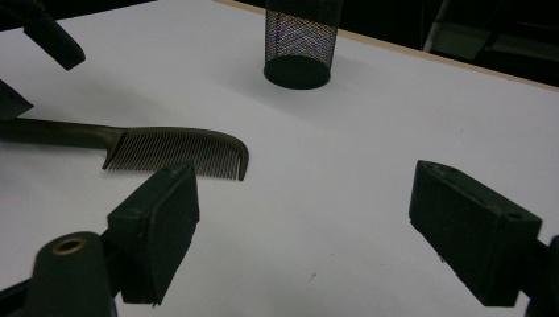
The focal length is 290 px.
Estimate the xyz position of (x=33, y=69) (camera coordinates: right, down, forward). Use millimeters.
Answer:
(-284, -102, 329)

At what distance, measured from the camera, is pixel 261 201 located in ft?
0.682

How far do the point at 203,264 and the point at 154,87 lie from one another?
22.4 cm

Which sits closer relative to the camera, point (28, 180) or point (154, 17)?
point (28, 180)

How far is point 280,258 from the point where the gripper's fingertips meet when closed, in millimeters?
85

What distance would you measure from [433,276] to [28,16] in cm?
33.8

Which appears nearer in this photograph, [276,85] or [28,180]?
[28,180]

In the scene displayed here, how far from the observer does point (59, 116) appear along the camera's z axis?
26.8cm

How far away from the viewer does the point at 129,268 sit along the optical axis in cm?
6.4

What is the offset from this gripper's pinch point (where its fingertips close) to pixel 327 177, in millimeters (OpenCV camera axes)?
(30, 9, 117)

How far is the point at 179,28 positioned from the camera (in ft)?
1.488

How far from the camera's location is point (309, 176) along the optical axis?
22.9cm

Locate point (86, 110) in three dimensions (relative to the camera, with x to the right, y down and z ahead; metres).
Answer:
(-0.188, -0.046, 0.277)

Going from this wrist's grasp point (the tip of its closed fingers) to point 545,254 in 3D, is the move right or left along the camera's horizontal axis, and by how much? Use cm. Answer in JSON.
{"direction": "right", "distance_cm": 5.0}

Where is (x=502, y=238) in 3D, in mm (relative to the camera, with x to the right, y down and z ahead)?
(50, 18, 64)

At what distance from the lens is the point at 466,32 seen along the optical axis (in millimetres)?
1414

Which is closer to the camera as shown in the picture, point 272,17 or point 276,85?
point 272,17

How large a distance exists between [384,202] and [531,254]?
15.2cm

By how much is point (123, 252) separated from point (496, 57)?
4.258 ft

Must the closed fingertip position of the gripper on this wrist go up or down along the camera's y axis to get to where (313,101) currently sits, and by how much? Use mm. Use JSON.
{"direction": "up", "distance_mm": 69}

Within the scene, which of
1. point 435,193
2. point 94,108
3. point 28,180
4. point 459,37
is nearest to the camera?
point 435,193

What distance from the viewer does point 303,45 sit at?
0.296 meters

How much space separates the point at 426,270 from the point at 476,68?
0.390 metres

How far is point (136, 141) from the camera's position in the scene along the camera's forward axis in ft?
0.770

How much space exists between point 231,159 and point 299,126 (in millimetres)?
80

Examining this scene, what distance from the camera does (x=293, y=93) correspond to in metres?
0.325

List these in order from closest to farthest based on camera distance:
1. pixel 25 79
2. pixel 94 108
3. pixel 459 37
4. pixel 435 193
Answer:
pixel 435 193 → pixel 94 108 → pixel 25 79 → pixel 459 37
